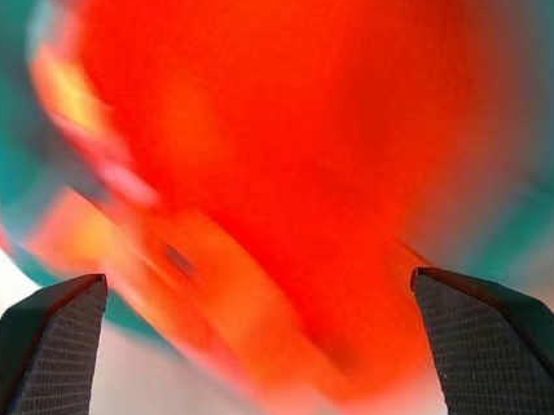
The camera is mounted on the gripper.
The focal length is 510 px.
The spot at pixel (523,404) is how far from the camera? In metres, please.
~0.072 m.
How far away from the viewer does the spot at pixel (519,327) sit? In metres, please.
~0.074 m.
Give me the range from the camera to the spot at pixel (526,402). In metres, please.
~0.072 m.
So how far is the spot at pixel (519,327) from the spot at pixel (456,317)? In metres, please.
~0.015 m.
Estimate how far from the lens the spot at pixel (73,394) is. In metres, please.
~0.078 m.
